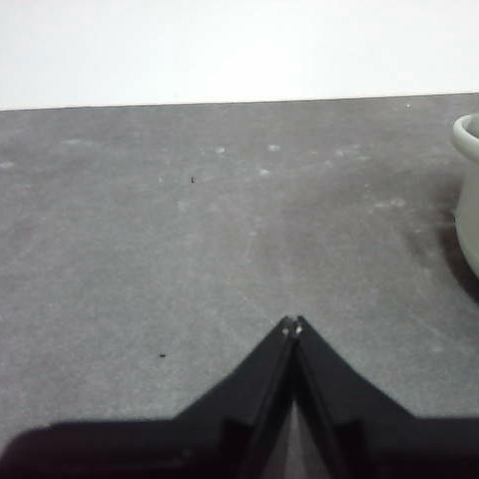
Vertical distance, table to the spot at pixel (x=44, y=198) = 0 mm
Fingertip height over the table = 114 mm
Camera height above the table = 209 mm
